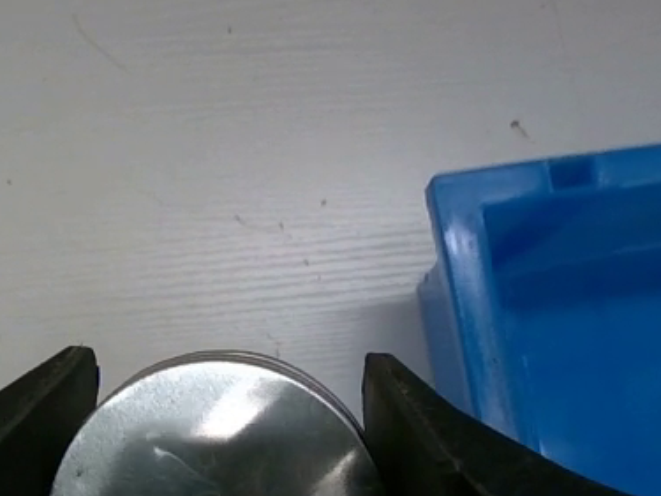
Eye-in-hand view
The spot at pixel <159, 320> appears at a camera distance of 287mm.
Relative to the camera, the spot at pixel <14, 293> sits at a depth of 286mm.
The depth of the spot at pixel <138, 131> is 304mm.
